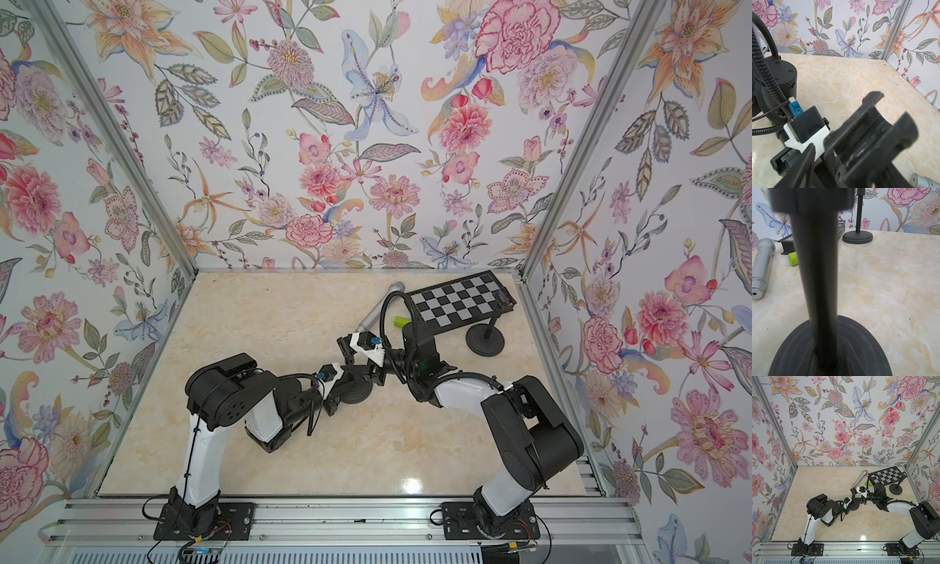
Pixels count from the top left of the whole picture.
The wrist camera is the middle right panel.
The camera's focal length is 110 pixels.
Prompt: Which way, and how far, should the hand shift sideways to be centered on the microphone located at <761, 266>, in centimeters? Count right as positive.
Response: -14.9

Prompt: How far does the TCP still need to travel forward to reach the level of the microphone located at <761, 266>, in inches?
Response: 6.7

